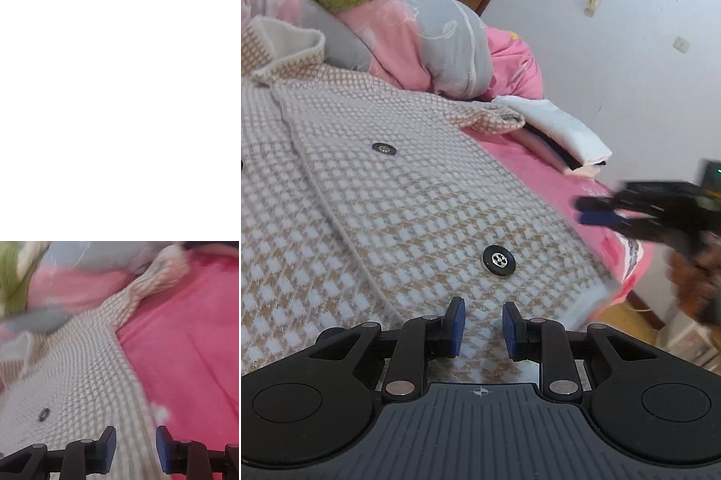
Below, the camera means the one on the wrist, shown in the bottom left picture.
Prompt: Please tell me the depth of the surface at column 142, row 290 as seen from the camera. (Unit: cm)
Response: 36.2 centimeters

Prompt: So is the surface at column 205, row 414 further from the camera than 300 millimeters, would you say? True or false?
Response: false

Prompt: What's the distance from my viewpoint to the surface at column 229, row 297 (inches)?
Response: 9.5 inches

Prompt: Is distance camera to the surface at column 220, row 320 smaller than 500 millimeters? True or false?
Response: true

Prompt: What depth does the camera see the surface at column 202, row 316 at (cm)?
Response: 24.9 centimeters

